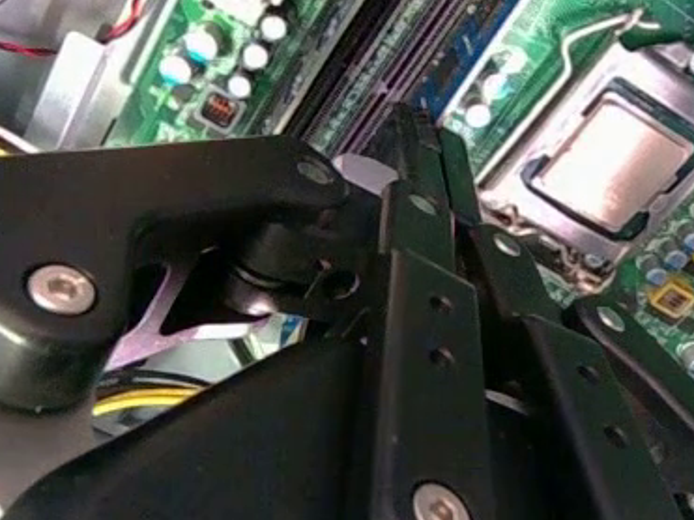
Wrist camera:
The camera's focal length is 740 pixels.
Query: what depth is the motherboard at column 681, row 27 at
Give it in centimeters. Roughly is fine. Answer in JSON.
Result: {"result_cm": 18}
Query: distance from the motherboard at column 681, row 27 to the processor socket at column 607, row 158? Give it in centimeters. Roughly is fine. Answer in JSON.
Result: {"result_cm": 4}
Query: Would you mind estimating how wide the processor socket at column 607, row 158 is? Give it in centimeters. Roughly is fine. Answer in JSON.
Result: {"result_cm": 6}
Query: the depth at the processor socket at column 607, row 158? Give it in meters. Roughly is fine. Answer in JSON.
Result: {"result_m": 0.20}
